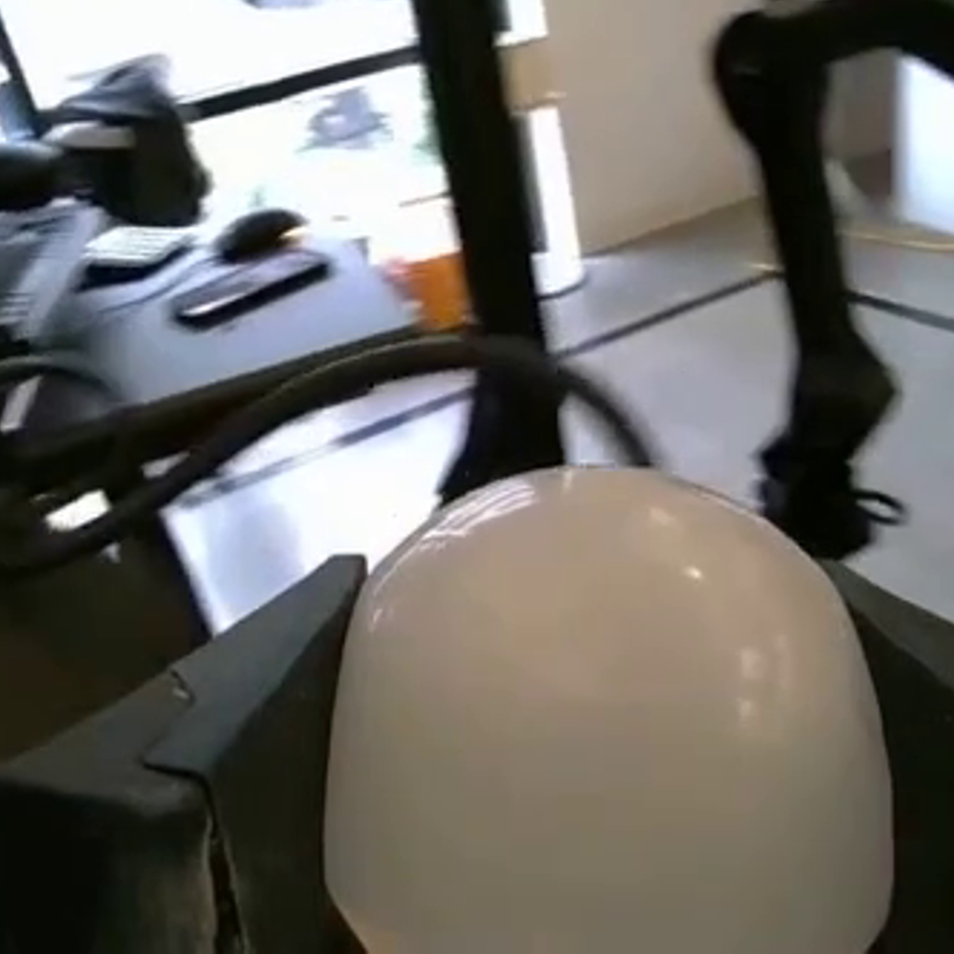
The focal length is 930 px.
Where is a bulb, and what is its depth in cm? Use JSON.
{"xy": [610, 785], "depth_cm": 7.8}
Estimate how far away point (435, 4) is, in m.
0.334
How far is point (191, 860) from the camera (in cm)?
6.3
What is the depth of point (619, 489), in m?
0.095
